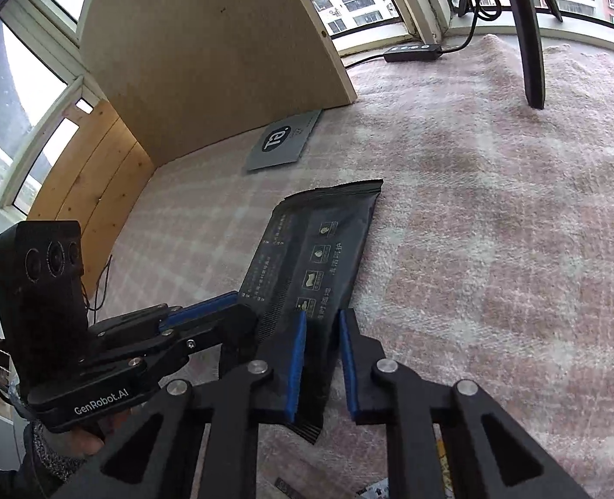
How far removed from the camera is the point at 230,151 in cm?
32.1

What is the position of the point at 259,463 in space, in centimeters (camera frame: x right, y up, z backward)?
(-2.9, -12.0, -11.3)

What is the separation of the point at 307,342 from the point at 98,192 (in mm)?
649

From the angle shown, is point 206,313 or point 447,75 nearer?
point 206,313

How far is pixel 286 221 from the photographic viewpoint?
172mm

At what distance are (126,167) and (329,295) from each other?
0.65 meters

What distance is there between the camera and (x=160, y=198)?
415mm

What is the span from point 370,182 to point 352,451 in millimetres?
147

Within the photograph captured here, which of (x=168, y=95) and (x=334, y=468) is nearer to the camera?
(x=334, y=468)

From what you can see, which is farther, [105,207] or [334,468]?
[105,207]

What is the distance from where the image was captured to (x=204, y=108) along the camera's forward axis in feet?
1.04

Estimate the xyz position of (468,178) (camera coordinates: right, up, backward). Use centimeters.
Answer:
(8.9, 3.9, -12.4)

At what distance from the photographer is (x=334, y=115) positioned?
0.743ft

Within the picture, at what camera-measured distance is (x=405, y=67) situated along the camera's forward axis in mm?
209

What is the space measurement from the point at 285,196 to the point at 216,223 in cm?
8.5

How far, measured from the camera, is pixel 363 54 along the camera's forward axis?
266mm

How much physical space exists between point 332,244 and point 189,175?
32.5cm

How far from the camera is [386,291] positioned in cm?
12.5

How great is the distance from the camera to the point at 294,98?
9.62 inches

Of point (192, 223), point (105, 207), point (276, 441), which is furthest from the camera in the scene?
point (105, 207)

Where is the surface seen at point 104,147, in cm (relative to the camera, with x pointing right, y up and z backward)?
(-51.0, 24.8, -48.5)

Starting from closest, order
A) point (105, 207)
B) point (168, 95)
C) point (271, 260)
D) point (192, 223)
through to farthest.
point (271, 260) → point (192, 223) → point (168, 95) → point (105, 207)

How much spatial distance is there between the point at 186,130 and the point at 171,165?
0.13 meters
